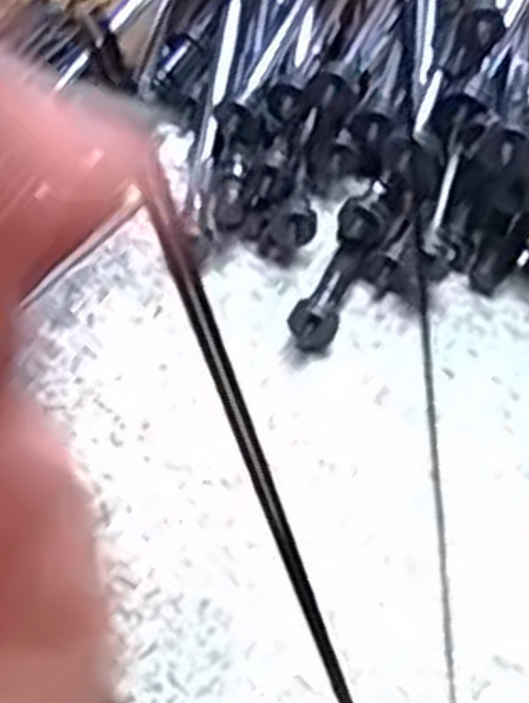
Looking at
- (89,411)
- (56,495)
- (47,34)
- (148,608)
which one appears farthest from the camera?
(47,34)

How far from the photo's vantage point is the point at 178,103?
546 mm

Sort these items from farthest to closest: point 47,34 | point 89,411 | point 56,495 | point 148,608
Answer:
point 47,34 > point 89,411 > point 148,608 > point 56,495

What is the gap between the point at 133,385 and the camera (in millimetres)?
467

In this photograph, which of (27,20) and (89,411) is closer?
(89,411)

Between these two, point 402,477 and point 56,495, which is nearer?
point 56,495

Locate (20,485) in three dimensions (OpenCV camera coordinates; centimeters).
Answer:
(-2.5, 1.4, 12.0)

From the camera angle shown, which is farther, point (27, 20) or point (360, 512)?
point (27, 20)

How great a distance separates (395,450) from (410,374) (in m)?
0.037

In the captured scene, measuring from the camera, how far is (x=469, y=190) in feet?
1.573

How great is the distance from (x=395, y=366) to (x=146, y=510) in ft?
0.379

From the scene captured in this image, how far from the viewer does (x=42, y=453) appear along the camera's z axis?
12.1cm

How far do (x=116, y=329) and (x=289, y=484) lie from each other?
103 millimetres

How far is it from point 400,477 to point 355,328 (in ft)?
0.237

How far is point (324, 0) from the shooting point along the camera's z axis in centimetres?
55.9

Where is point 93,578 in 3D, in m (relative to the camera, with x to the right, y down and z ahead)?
(-0.021, 0.027, 0.138)

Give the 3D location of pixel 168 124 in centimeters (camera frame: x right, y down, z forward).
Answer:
(-4.5, -10.6, 54.6)

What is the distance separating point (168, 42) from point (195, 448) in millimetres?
209

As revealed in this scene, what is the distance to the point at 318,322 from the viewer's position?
46.0cm

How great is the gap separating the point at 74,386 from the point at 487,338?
0.546 ft

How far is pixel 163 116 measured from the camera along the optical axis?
21.37 inches

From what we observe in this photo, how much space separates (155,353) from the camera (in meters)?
0.474

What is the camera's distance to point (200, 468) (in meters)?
0.439
